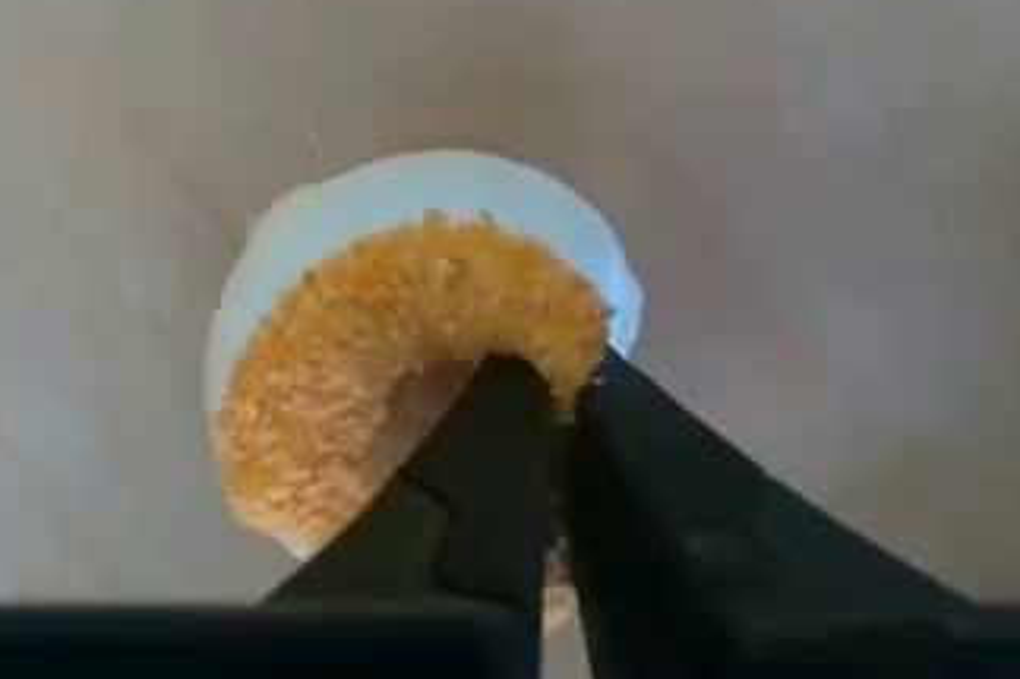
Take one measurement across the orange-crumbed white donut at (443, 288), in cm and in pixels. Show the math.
Real size ≈ 3.9 cm
Edges: (219, 457), (569, 269)
Apparent size = √((569 − 219)² + (457 − 269)²) = 397 px
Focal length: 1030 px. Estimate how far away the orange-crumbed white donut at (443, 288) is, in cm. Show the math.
Distance from the camera = focal length × real size / apparent size = 1030 × 3.9 / 397 = 10.1 cm
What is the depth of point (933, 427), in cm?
12.7
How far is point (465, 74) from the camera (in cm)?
12.1
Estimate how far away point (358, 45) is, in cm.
12.2
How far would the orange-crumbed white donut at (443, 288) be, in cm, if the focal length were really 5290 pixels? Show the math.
Distance from the camera = focal length × real size / apparent size = 5290 × 3.9 / 397 = 52.0 cm
